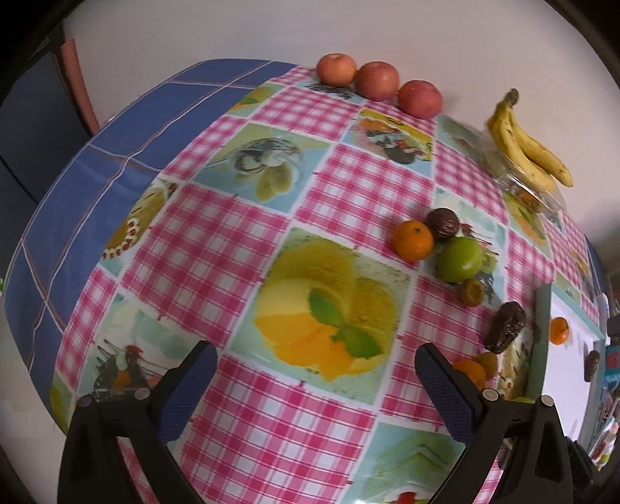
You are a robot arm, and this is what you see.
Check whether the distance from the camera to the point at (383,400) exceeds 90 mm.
yes
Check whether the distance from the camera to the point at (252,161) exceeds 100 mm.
yes
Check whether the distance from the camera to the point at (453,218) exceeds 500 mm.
no
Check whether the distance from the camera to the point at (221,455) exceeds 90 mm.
yes
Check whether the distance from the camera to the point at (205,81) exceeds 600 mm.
no
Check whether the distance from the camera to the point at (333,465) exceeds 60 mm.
yes
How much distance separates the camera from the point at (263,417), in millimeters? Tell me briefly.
146 mm.
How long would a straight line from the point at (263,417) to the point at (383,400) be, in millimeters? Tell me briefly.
About 91 mm, straight-line.
